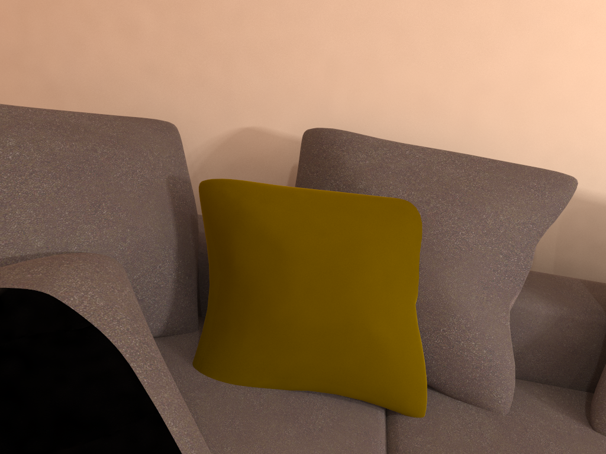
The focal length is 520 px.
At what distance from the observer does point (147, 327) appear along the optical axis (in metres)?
1.05

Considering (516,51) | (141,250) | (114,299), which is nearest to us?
(114,299)

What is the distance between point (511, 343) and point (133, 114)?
1412mm

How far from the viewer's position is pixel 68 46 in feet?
5.88

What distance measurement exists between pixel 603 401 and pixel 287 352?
0.76 metres

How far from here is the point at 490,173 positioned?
1393 mm

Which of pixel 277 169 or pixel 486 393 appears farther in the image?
pixel 277 169

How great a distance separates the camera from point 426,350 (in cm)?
128

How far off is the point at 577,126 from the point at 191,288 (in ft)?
4.21

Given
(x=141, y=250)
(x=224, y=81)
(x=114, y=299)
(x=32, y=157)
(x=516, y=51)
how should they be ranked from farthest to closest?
(x=224, y=81)
(x=516, y=51)
(x=141, y=250)
(x=32, y=157)
(x=114, y=299)

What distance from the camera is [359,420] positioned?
1171 mm

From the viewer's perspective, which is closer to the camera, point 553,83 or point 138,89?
point 553,83

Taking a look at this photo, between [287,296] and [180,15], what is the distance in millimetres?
1071

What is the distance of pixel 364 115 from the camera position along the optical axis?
5.68 ft

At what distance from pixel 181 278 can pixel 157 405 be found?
53 centimetres

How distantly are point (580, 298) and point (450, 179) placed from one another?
503mm

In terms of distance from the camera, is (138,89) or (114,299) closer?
(114,299)

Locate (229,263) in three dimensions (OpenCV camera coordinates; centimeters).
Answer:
(-17, 8, 123)

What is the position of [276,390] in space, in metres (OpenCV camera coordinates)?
(-0.06, 0.37, 1.20)

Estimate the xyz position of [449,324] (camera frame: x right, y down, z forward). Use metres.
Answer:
(0.35, 0.23, 1.26)

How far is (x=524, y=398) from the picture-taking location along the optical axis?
52.5 inches

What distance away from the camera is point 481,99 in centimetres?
167

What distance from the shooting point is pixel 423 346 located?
1.28 meters
